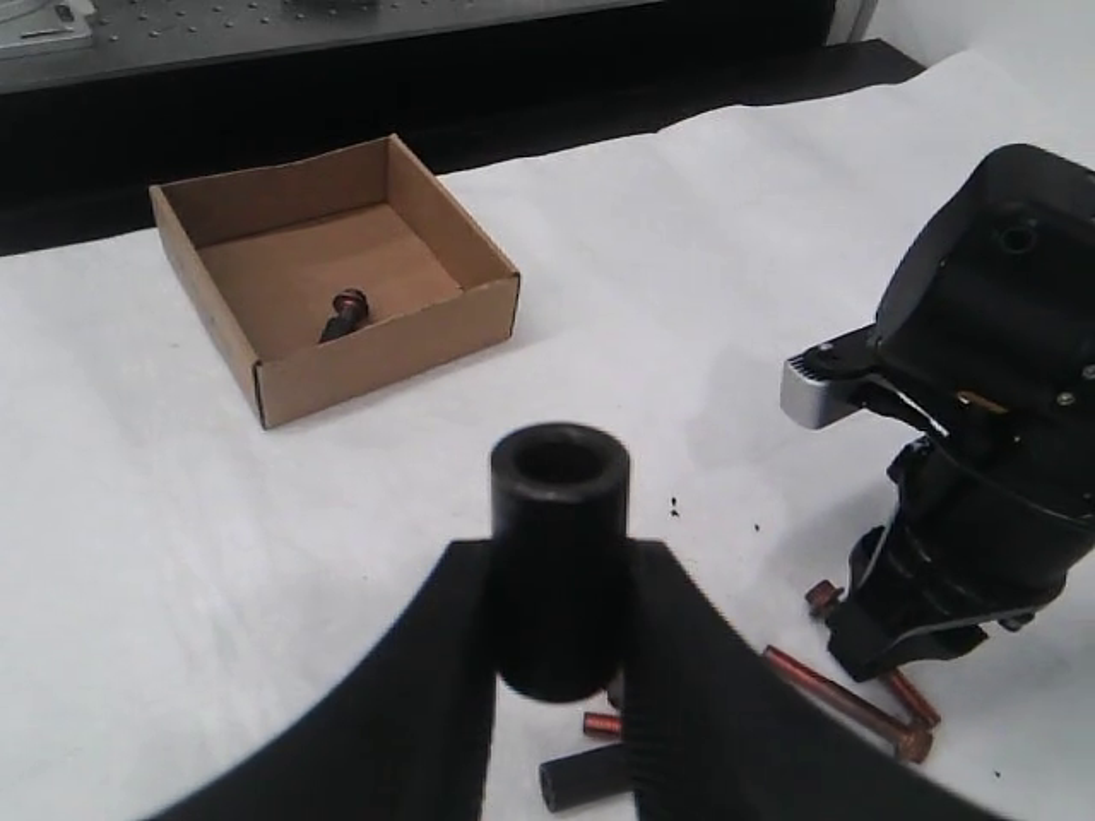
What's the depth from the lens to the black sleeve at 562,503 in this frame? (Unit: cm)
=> It's roughly 9.6 centimeters from the lens.
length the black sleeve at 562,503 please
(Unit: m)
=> Somewhere around 0.036 meters.
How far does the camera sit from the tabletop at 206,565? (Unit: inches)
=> The depth is 14.6 inches.
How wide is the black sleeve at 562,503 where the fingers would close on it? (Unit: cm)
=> Looks like 1.7 centimeters.
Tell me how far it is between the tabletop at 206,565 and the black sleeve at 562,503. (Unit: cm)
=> They're about 32.2 centimeters apart.
